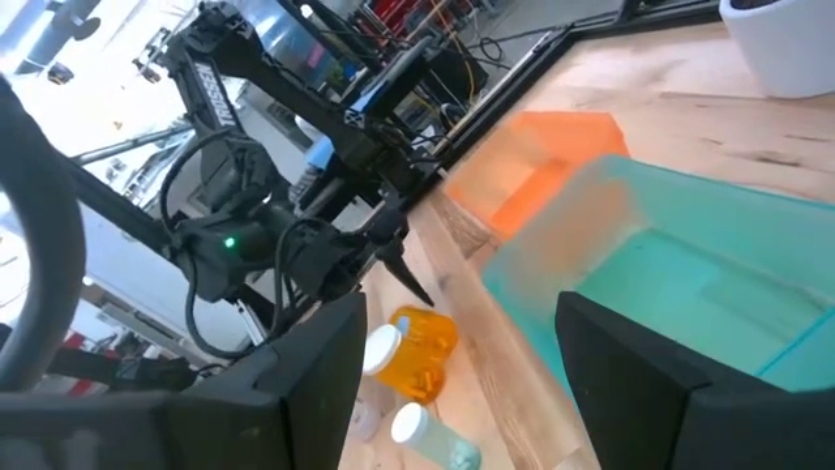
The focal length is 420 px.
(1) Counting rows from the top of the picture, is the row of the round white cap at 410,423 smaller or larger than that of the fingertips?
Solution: larger
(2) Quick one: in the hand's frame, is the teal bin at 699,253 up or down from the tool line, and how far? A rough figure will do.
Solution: 5 cm down
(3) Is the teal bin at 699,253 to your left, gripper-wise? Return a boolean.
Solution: false
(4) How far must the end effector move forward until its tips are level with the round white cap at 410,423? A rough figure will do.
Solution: 11 cm
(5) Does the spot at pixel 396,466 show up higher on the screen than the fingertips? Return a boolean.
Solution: false
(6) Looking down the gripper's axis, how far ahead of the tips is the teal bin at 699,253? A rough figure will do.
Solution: 15 cm
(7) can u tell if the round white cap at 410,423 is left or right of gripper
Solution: left
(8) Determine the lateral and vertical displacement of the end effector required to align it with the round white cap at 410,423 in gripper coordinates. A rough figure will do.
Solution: 2 cm to the left, then 15 cm down
